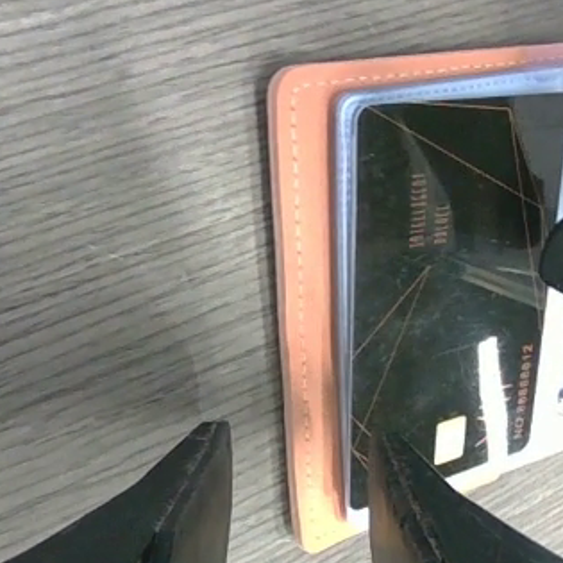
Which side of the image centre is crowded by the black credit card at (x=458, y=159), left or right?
right
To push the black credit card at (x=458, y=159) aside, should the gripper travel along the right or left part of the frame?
right
